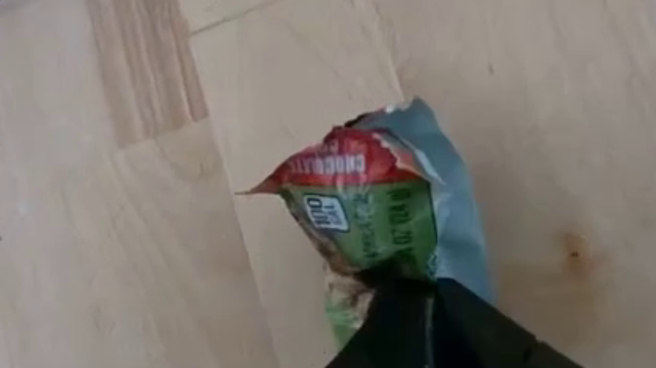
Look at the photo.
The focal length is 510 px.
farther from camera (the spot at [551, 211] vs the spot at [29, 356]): the spot at [29, 356]
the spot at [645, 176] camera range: 106 millimeters
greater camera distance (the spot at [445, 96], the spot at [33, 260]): the spot at [33, 260]
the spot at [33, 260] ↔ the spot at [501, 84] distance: 138 millimeters
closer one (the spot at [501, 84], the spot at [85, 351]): the spot at [501, 84]
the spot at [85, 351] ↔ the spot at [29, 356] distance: 19 millimeters
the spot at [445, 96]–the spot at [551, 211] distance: 37 millimeters
